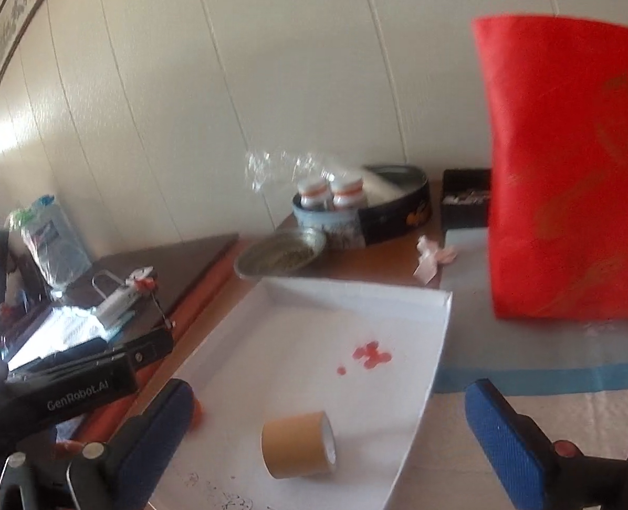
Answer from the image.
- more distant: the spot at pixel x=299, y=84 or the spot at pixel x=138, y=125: The spot at pixel x=138, y=125
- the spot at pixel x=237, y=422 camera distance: 0.285m
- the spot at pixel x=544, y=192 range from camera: 0.208m
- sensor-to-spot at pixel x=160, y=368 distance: 0.379m
